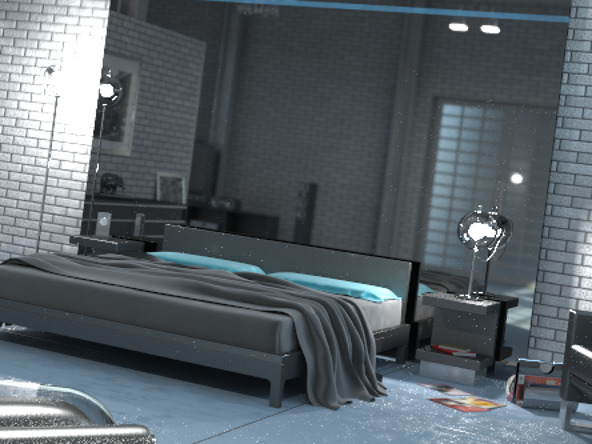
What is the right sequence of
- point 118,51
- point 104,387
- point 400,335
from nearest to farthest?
point 104,387, point 400,335, point 118,51

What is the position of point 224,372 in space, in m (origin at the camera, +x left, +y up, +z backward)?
(0.40, -0.83, -6.63)

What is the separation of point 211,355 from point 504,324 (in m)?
2.55

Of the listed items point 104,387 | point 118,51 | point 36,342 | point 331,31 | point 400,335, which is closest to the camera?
point 104,387

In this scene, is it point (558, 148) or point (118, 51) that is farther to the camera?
point (118, 51)

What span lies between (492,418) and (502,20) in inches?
108

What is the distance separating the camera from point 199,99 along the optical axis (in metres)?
8.60

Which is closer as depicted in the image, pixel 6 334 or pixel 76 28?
pixel 6 334

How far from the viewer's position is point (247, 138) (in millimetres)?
8463

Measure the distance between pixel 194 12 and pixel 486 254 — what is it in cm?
275

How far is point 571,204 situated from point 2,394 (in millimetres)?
6255

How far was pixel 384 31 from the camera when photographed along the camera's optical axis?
8100 mm

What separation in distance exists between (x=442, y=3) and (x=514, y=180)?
1.28 meters

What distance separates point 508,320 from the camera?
7.79m

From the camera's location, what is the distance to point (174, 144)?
28.4 ft

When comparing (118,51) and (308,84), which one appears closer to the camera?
(308,84)

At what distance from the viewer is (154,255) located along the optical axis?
26.2 ft

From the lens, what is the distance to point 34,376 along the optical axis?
575 centimetres

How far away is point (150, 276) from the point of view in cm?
658

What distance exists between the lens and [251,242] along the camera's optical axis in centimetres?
828

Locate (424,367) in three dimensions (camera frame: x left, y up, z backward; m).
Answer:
(-0.79, -0.89, -7.50)

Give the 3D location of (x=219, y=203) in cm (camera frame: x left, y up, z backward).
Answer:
(56, 14, -854)

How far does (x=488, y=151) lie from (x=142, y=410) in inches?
134
